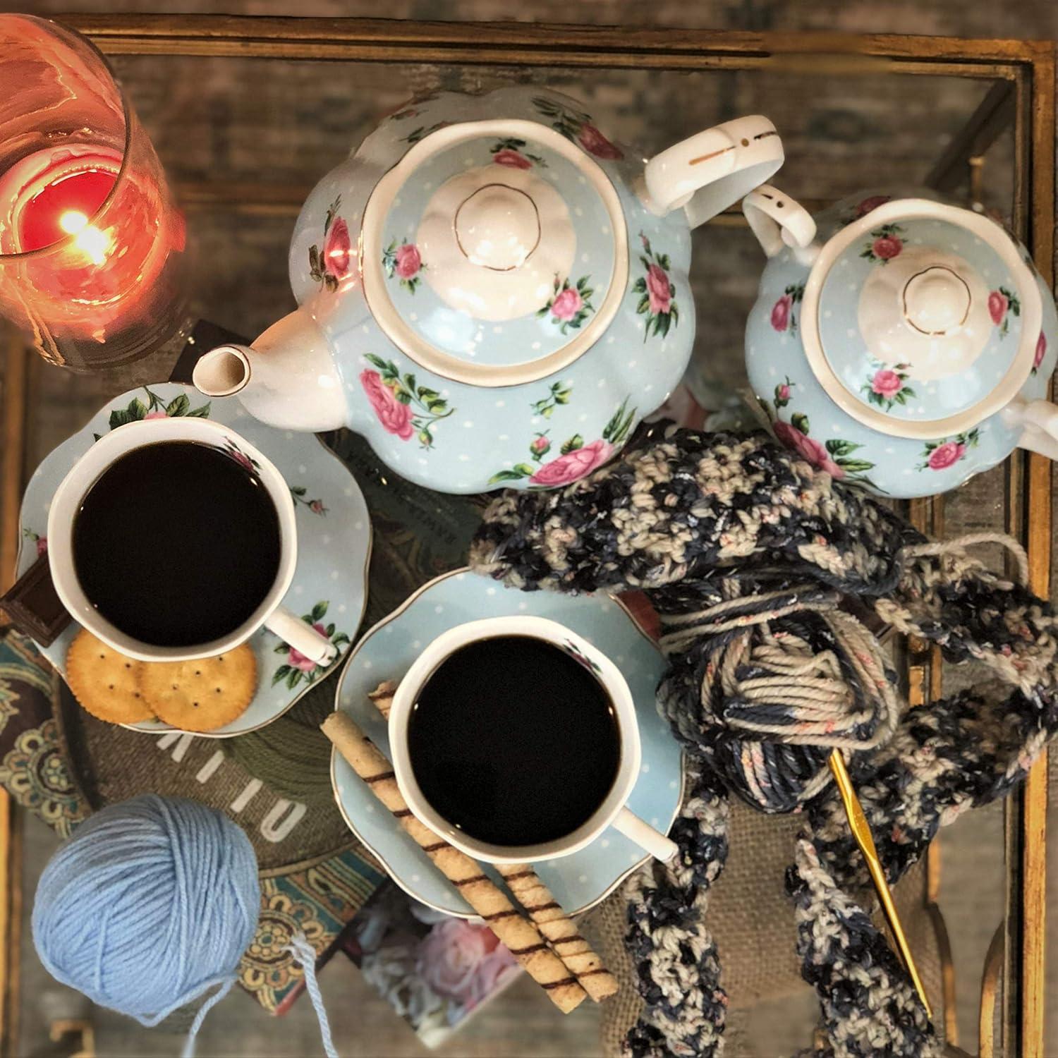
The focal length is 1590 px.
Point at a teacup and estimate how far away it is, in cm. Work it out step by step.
Location: (268, 598)
Edge pixels: (69, 473), (336, 651)
Apparent size = √((336 − 69)² + (651 − 473)²) = 321 px
Real size ≈ 12.3 cm
Depth = focal length × real size / apparent size = 1590 × 12.3 / 321 = 60.9 cm
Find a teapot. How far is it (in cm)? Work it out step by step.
Location: (494, 289)
Edge pixels: (211, 395), (782, 154)
Apparent size = √((782 − 211)² + (395 − 154)²) = 620 px
Real size ≈ 21.8 cm
Depth = focal length × real size / apparent size = 1590 × 21.8 / 620 = 55.9 cm
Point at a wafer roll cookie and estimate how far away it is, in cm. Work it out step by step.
Location: (539, 905)
Edge pixels: (377, 689), (609, 994)
Apparent size = √((609 − 377)² + (994 − 689)²) = 383 px
Real size ≈ 15.8 cm
Depth = focal length × real size / apparent size = 1590 × 15.8 / 383 = 65.6 cm
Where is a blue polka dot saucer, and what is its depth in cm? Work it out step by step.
Location: (477, 604)
Edge pixels: (350, 661), (677, 807)
Apparent size = √((677 − 350)² + (807 − 661)²) = 358 px
Real size ≈ 15.0 cm
Depth = focal length × real size / apparent size = 1590 × 15.0 / 358 = 66.6 cm
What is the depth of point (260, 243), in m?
0.77
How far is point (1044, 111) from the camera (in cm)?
68.9
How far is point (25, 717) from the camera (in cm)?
70.9
